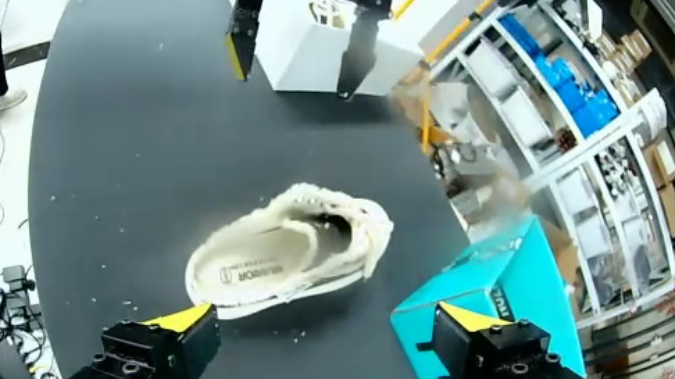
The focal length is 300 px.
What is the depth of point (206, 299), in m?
0.23
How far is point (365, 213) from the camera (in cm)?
33.2
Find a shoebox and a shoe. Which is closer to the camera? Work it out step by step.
Shoebox: at (524, 275), depth ~ 46.1 cm
Shoe: at (317, 240), depth ~ 27.3 cm
Depths: 27.3 < 46.1
Closer to the camera: shoe
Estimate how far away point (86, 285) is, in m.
0.21
